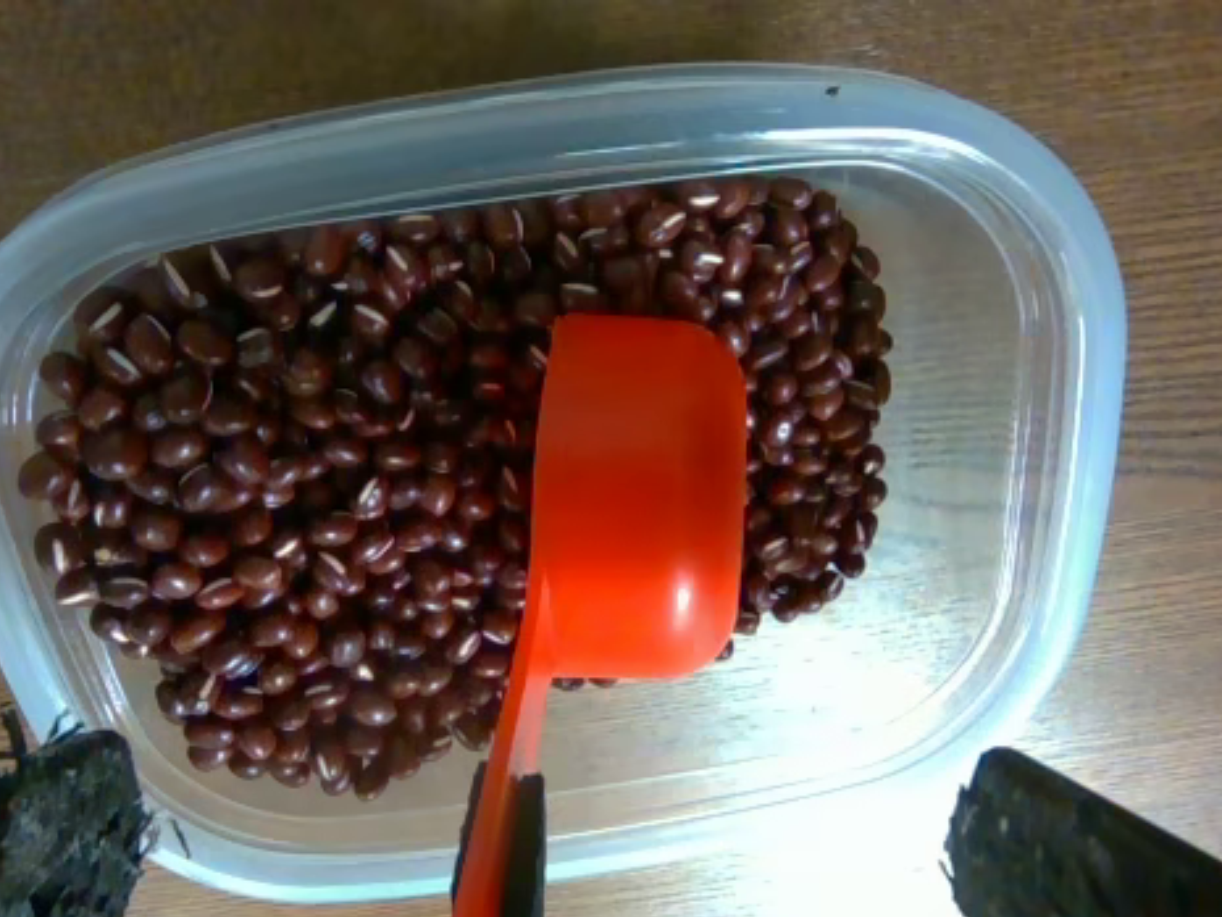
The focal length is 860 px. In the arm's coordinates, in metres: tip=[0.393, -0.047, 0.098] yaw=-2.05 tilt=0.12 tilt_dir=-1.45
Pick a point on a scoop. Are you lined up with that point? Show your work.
Scoop: pixel (634, 566)
Going straight down, the gripper lands at: (539, 634)
Error right in the picture ≈ 0.013 m
Error up in the picture ≈ 0.011 m
Picture right, in the arm's axes = (cos(yaw), sin(yaw)) = (cos(-2.05), sin(-2.05)) = (-0.461, -0.887)
Picture up, in the arm's axes = (-sin(yaw), cos(yaw)) = (0.887, -0.461)
Move = error right * picture right + error up * picture up = 0.013 * (-0.461, -0.887) + 0.011 * (0.887, -0.461) = (0.004, -0.017) m
Goal = tip + move = (0.393, -0.047) + (0.004, -0.017) = (0.397, -0.064) m
Distance to move = sqrt(0.004^2 + (-0.017)^2) = 0.017 m
Lined up (within 0.02 m)? 0.017 < 0.02, so yes
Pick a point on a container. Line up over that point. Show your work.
Container: pixel (834, 726)
Going straight down, the gripper lands at: (539, 634)
Error right in the picture ≈ 0.084 m
Error up in the picture ≈ -0.080 m
Picture right, in the arm's axes = (cos(yaw), sin(yaw)) = (cos(-2.05), sin(-2.05)) = (-0.461, -0.887)
Picture up, in the arm's axes = (-sin(yaw), cos(yaw)) = (0.887, -0.461)
Move = error right * picture right + error up * picture up = 0.084 * (-0.461, -0.887) + (-0.080) * (0.887, -0.461) = (-0.110, -0.038) m
Goal = tip + move = (0.393, -0.047) + (-0.110, -0.038) = (0.283, -0.085) m
Distance to move = sqrt((-0.110)^2 + (-0.038)^2) = 0.116 m
Lined up already (within 0.02 m)? 0.116 >= 0.02, so no
